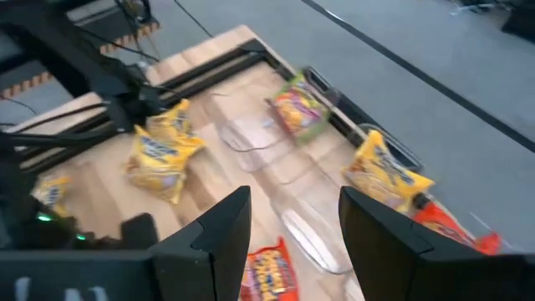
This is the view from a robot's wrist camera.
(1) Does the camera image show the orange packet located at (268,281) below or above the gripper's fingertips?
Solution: below
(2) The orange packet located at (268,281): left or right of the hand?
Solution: left
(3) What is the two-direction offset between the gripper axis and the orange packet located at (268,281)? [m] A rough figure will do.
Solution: left: 0.01 m, then down: 0.29 m
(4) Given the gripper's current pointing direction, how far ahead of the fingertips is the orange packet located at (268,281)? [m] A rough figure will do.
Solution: 0.24 m
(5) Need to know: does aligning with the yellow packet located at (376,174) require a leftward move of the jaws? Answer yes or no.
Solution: no
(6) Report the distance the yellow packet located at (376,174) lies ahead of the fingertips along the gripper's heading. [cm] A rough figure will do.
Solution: 36 cm
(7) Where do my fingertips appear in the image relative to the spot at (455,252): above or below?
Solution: above
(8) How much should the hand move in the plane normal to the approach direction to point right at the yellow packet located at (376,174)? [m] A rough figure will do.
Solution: right: 0.19 m, then down: 0.16 m
